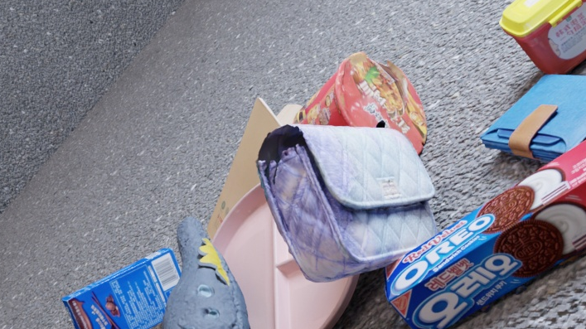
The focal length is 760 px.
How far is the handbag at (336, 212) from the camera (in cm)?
69.2
